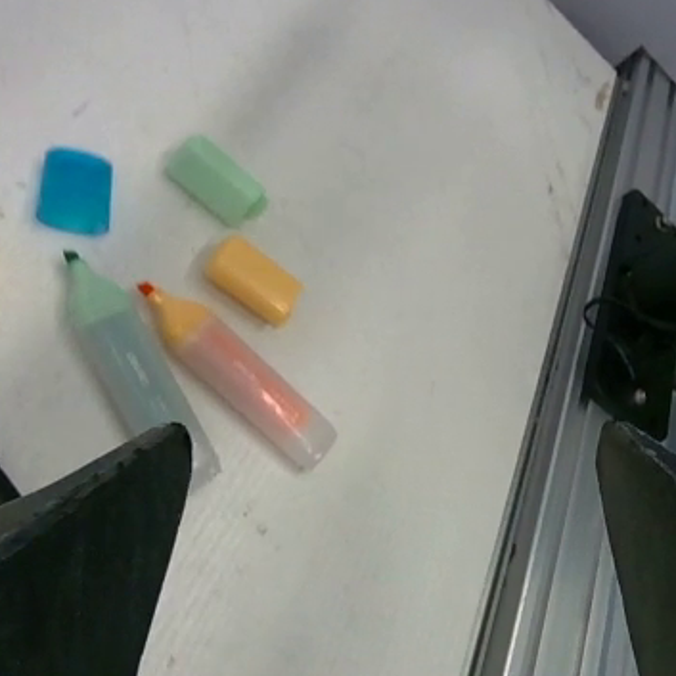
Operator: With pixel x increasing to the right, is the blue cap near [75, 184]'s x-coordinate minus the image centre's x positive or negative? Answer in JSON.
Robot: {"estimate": "negative"}
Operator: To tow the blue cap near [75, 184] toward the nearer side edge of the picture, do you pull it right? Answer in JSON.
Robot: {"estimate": "no"}
